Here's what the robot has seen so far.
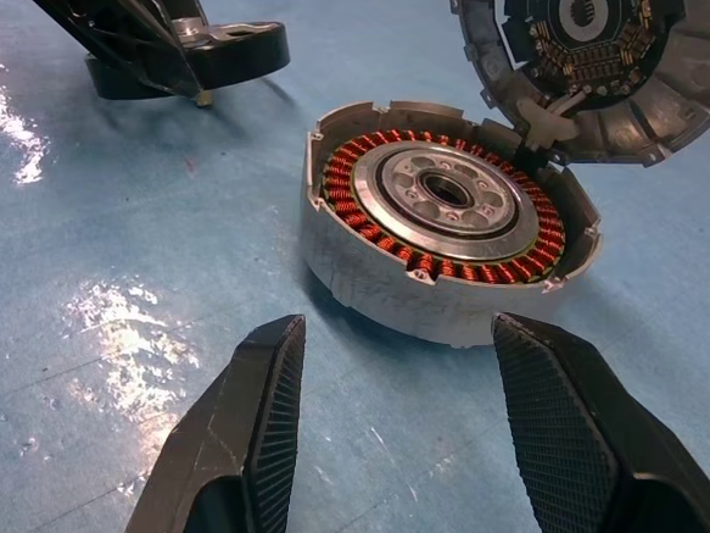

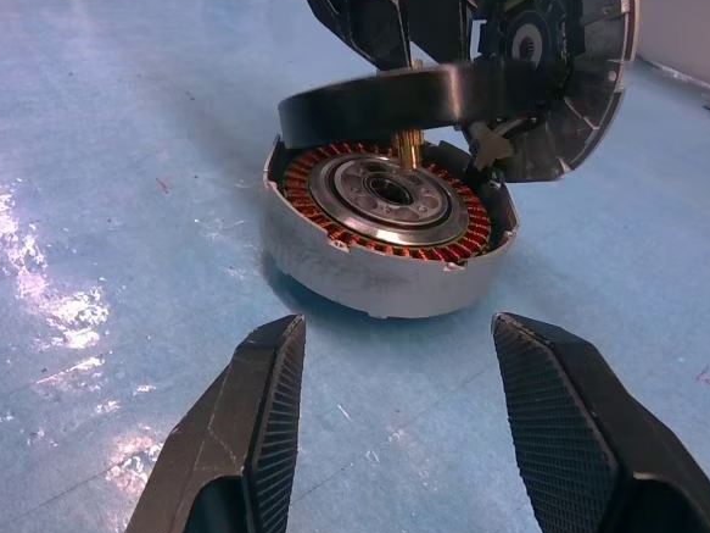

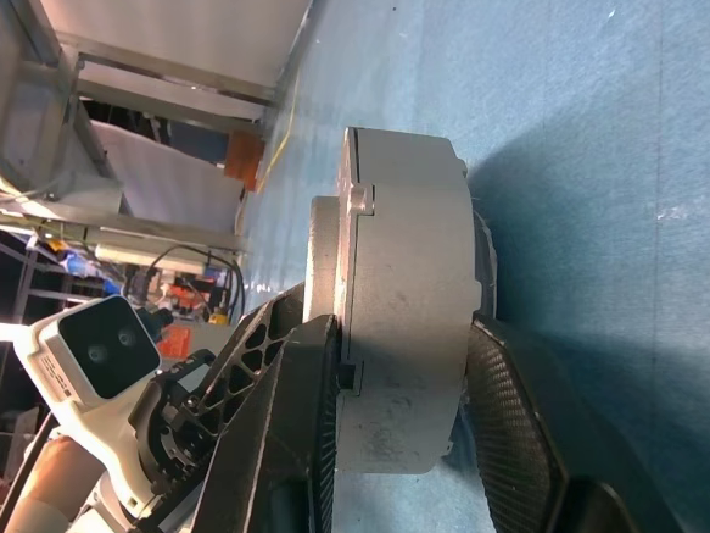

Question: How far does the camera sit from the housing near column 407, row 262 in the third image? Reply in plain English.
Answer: In camera coordinates, the housing near column 407, row 262 in the third image has a depth of 9.6cm.

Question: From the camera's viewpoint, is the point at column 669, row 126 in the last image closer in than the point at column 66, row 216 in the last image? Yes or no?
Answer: Yes

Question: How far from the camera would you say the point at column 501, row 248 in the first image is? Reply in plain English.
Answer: The z-distance from the camera to the point at column 501, row 248 in the first image is 14.6cm.

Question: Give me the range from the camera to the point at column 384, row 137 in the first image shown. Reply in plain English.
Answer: The distance from the camera to the point at column 384, row 137 in the first image shown comes out to 17.7cm.

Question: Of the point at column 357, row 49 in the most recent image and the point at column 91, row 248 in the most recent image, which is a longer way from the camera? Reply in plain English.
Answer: Comparing how far the point at column 357, row 49 in the most recent image and the point at column 91, row 248 in the most recent image are from the camera, the farther is the point at column 91, row 248 in the most recent image.

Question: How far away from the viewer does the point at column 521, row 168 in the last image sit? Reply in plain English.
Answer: In camera coordinates, the point at column 521, row 168 in the last image has a depth of 13.6cm.

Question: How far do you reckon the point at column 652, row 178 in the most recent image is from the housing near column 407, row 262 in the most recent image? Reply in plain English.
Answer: Straight-line distance, the point at column 652, row 178 in the most recent image to the housing near column 407, row 262 in the most recent image: 5.0cm.

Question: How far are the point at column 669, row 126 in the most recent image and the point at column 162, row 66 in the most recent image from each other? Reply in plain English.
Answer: The segment joining the point at column 669, row 126 in the most recent image and the point at column 162, row 66 in the most recent image has a length of 97.6cm.

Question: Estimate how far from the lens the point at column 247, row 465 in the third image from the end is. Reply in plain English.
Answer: Relative to the camera, the point at column 247, row 465 in the third image from the end sits at a depth of 6.2cm.

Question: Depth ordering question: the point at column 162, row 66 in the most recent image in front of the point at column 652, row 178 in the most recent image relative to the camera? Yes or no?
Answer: No

